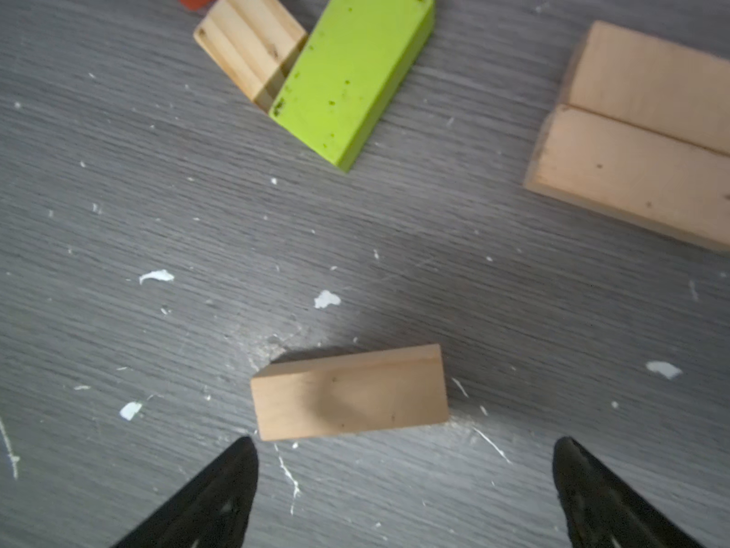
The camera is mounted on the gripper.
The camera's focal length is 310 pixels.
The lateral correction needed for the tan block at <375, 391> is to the left.
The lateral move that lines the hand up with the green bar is 12 millimetres left.
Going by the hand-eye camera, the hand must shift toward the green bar up.
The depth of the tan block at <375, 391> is 109 millimetres.
